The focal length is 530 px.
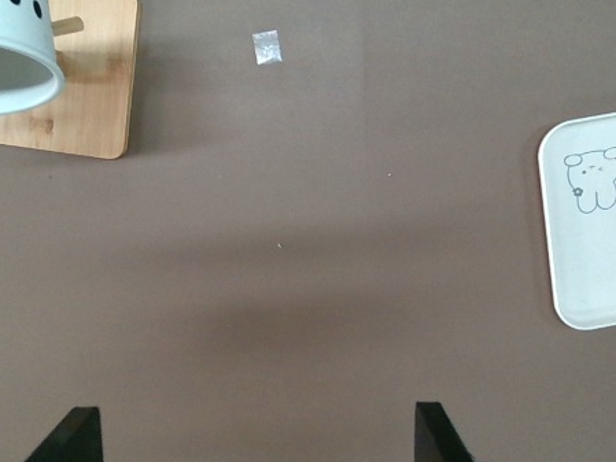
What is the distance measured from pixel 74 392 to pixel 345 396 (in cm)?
28.7

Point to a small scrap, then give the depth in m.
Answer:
(266,45), 0.509 m

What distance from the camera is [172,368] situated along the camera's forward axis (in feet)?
1.838

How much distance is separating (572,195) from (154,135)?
427 millimetres

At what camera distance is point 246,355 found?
56.1 cm

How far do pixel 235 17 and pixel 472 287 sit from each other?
0.362 m

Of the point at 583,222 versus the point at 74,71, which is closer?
the point at 74,71

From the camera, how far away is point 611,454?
23.50 inches

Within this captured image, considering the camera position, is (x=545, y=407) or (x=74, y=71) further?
(x=545, y=407)

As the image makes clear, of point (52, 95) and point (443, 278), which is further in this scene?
point (443, 278)

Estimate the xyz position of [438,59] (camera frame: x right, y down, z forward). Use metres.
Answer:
(0.127, -0.168, 0.518)

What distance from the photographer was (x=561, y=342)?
57.2 centimetres

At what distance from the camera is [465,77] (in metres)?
0.522

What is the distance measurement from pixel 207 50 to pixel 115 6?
3.64 inches

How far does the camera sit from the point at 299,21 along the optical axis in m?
0.506

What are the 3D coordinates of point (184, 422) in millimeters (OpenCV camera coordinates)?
(-133, 206, 571)

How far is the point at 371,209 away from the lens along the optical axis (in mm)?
540

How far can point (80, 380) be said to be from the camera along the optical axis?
1.833ft
